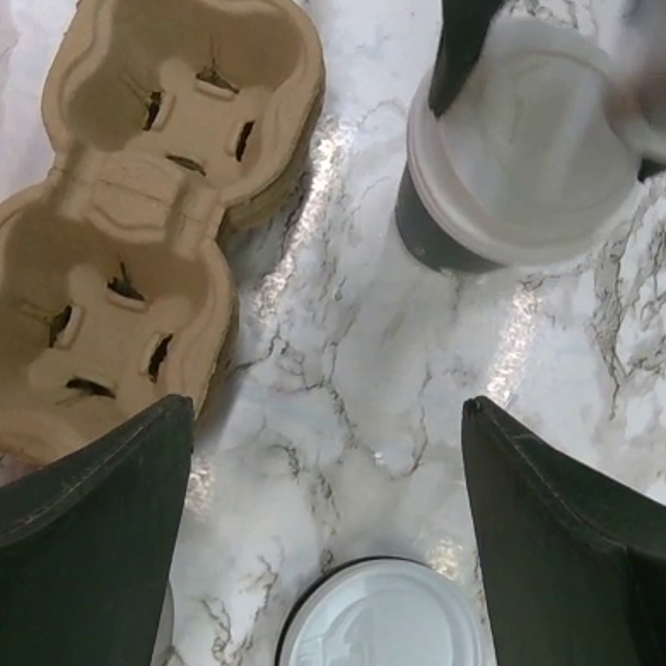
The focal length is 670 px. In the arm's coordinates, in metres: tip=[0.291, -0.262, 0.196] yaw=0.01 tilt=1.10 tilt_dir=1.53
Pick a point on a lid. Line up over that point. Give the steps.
Lid: at (381, 653)
Going straight down, the gripper lands at: (308, 448)
Offset right in the picture ≈ 0.033 m
Offset up in the picture ≈ -0.089 m
Picture right, in the arm's axes = (cos(yaw), sin(yaw)) = (cos(0.01), sin(0.01)) = (1.000, 0.010)
Picture up, in the arm's axes = (-sin(yaw), cos(yaw)) = (-0.010, 1.000)
Move = offset right × picture right + offset up × picture up = 0.033 × (1.000, 0.010) + (-0.089) × (-0.010, 1.000) = (0.034, -0.089) m
Goal = tip + move = (0.291, -0.262) + (0.034, -0.089) = (0.325, -0.351) m
Distance to move = √(0.034² + (-0.089)²) = 0.095 m
Lined up to begin with (within 0.02 m)? 0.095 ≥ 0.02, so no
